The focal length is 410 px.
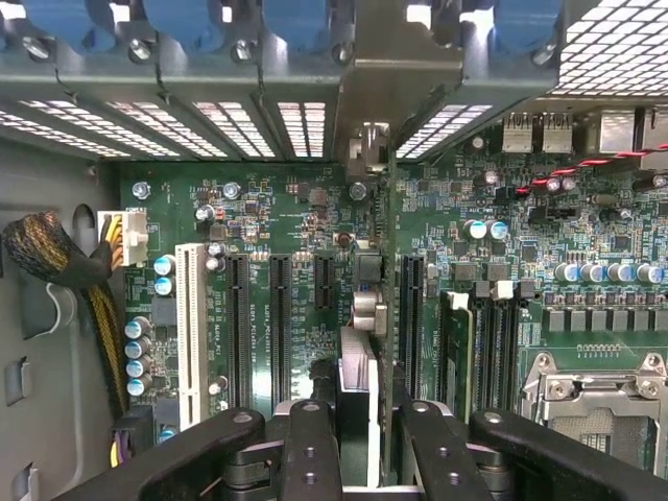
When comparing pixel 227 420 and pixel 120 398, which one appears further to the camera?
pixel 120 398

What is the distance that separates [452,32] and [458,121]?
36mm

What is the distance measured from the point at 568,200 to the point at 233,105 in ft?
0.551

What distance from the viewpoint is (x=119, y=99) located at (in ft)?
0.310

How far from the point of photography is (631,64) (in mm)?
126

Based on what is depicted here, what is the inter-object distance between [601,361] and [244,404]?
17.7 cm

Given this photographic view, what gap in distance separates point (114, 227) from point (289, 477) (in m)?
0.131

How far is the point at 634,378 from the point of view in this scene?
0.654 feet

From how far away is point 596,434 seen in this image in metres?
0.203

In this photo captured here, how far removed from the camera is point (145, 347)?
192mm

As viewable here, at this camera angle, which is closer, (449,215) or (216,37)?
(216,37)

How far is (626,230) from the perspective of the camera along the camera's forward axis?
19.8cm

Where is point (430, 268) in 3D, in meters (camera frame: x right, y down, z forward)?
(0.046, 0.006, 0.196)

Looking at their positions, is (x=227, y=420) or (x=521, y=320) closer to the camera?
(x=227, y=420)

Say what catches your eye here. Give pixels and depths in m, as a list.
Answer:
- processor socket (595, 396): 0.200 m
- green motherboard (282, 199): 0.193 m
- gpu (357, 365): 0.126 m

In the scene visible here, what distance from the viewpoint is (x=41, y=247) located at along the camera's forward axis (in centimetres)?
12.5

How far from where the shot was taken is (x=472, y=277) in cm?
19.2

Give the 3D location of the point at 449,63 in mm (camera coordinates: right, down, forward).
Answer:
(24, -40, 84)
